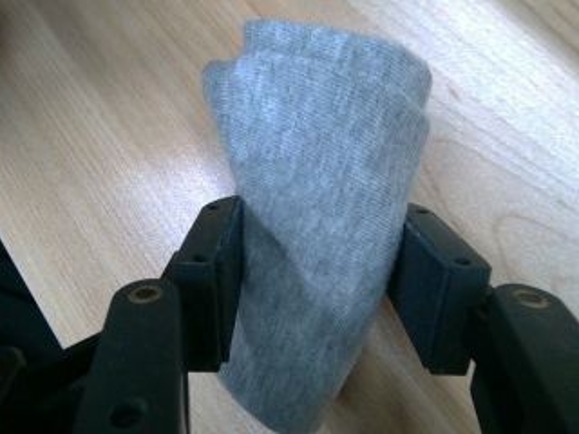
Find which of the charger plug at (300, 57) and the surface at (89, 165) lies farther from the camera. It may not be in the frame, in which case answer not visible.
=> not visible
